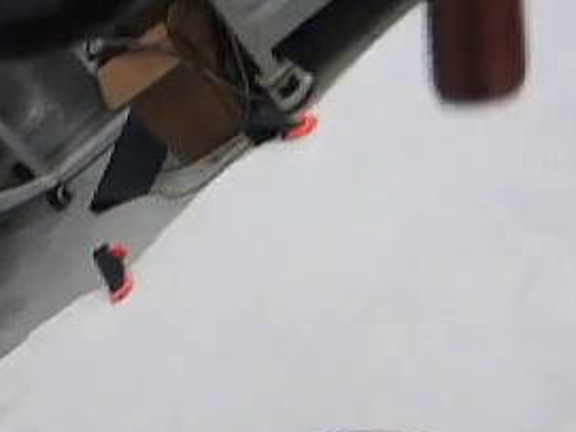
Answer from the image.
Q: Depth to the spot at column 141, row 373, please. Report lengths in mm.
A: 586 millimeters
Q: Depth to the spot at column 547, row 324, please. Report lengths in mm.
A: 420 millimeters
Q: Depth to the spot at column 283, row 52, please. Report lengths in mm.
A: 2454 millimeters
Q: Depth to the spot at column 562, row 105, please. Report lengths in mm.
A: 526 millimeters
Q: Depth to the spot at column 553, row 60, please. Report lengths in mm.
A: 560 millimeters
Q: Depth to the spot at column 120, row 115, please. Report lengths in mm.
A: 2834 millimeters
